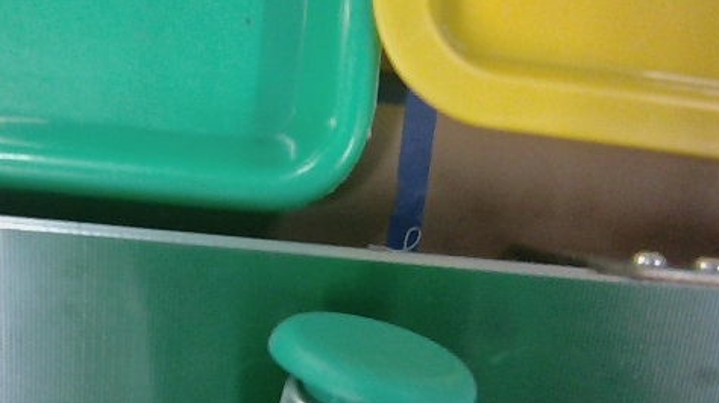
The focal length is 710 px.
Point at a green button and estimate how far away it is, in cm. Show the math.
Location: (378, 373)
Edges: (271, 340), (472, 402)
Size in pixels = √((472 - 271)² + (402 - 340)²) = 210 px
True size ≈ 4.0 cm
Distance from the camera = focal length · true size / size in pixels = 710 · 4.0 / 210 = 13.5 cm
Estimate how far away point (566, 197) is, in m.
0.223
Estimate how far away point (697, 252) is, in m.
0.225
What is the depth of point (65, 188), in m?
0.202
